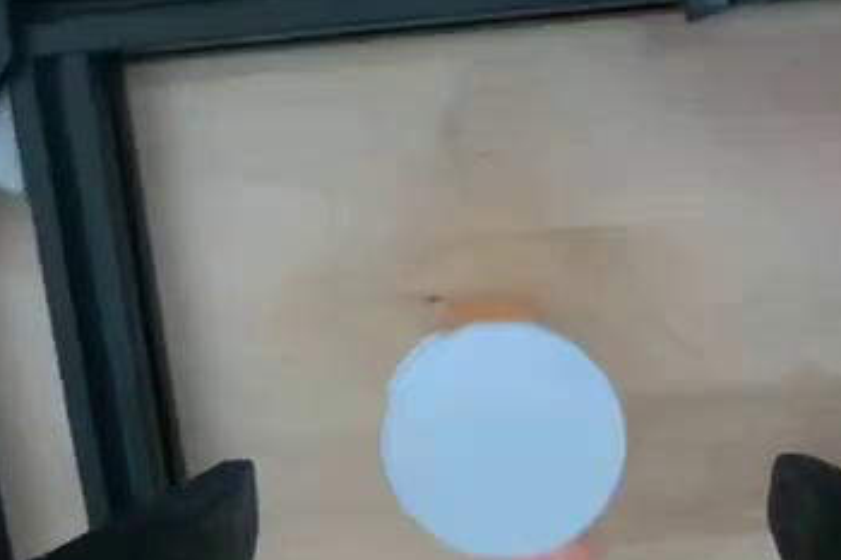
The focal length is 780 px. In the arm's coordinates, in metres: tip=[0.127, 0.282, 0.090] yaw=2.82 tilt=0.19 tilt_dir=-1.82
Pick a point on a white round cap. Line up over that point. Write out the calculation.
White round cap: at (500, 426)
Where the gripper would land: (502, 436)
Offset right in the picture ~ 0.000 m
Offset up in the picture ~ 0.002 m
Picture right, in the arm's axes = (cos(yaw), sin(yaw)) = (cos(2.82), sin(2.82)) = (-0.949, 0.316)
Picture up, in the arm's axes = (-sin(yaw), cos(yaw)) = (-0.316, -0.949)
Move = offset right * picture right + offset up * picture up = 0.000 * (-0.949, 0.316) + 0.002 * (-0.316, -0.949) = (-0.001, -0.002) m
Target = tip + move = (0.127, 0.282) + (-0.001, -0.002) = (0.126, 0.280) m
Length of the move = sqrt((-0.001)**2 + (-0.002)**2) = 0.002 m
Lined up to begin with (within 0.02 m)? 0.002 < 0.02, so yes
